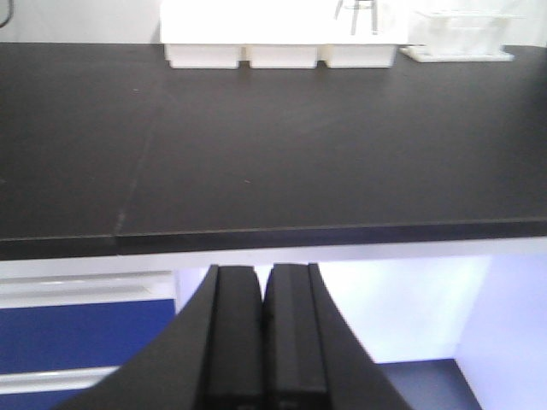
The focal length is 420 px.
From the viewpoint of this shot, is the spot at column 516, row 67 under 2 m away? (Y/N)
Y
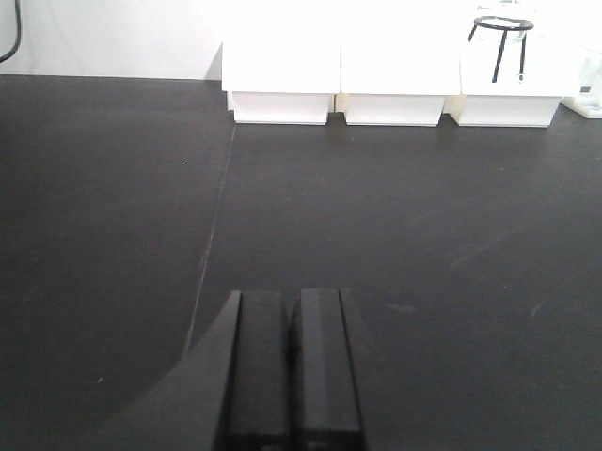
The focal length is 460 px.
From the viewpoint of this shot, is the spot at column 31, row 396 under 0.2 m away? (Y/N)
N
